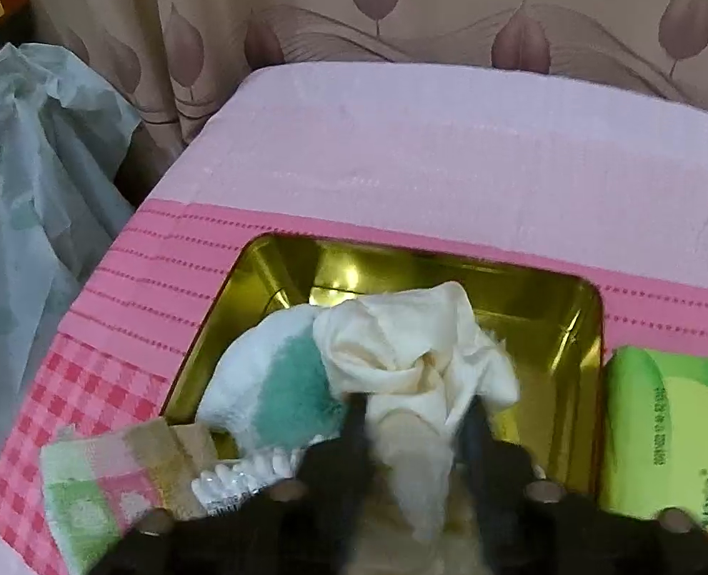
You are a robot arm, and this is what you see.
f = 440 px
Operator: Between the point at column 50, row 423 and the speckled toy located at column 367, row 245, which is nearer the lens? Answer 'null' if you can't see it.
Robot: null
Operator: How far apart, point to point, are the point at column 232, row 33 and the point at column 123, row 22? In centimetres, please. Leave out the unit.
Robot: 12.5
Operator: At what distance from the camera does the point at column 464, row 242 appear? In centimetres, please. Leave out the unit.
Robot: 25.2
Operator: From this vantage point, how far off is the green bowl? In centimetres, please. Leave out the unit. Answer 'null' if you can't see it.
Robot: null
Operator: The gold tin tray located at column 585, row 368 and the point at column 669, row 346: which one is nearer to the camera? Answer 'null' if you can't see it.
Robot: gold tin tray located at column 585, row 368
Operator: From the camera, how far is the green tissue pack? In centimetres, please. Leave out the unit. Answer 'null' if you can't see it.
Robot: 10.0
